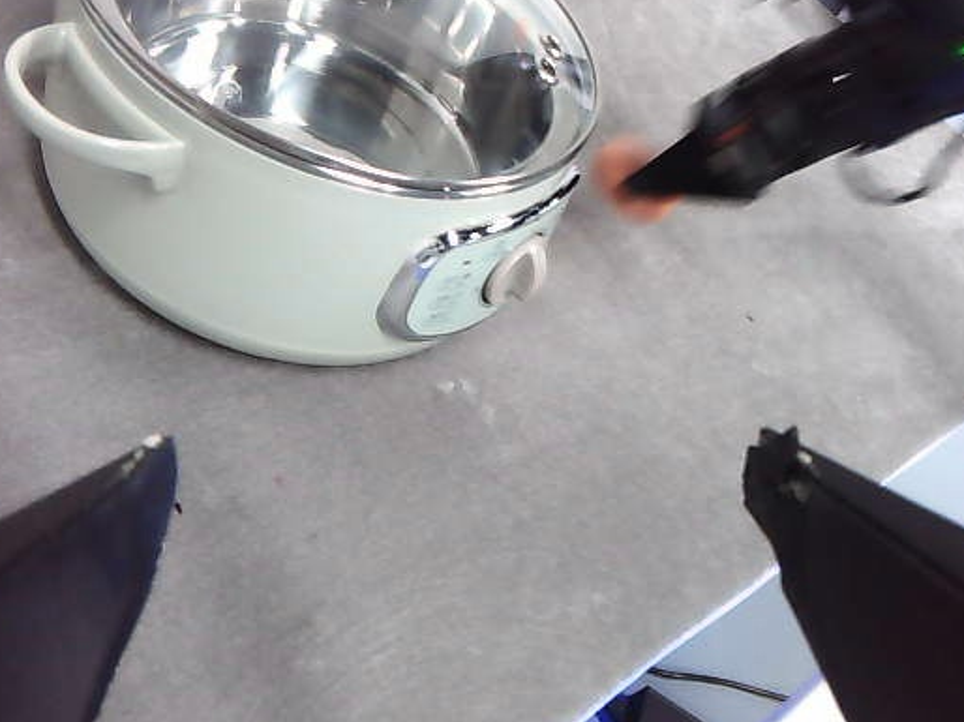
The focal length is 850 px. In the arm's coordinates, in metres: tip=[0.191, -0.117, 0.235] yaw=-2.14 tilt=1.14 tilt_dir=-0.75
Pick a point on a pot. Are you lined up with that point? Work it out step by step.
Pot: pixel (302, 158)
Going straight down, the gripper lands: below the picture
Gap right in the picture ≈ -0.027 m
Gap up in the picture ≈ 0.169 m
Picture right, in the arm's axes = (cos(yaw), sin(yaw)) = (cos(-2.14), sin(-2.14)) = (-0.539, -0.842)
Picture up, in the arm's axes = (-sin(yaw), cos(yaw)) = (0.842, -0.539)
Move = gap right × picture right + gap up × picture up = -0.027 × (-0.539, -0.842) + 0.169 × (0.842, -0.539) = (0.157, -0.068) m
Target = tip + move = (0.191, -0.117) + (0.157, -0.068) = (0.348, -0.185) m
Length of the move = √(0.157² + (-0.068)²) = 0.171 m
Lined up (within 0.02 m)? 0.171 ≥ 0.02, so no
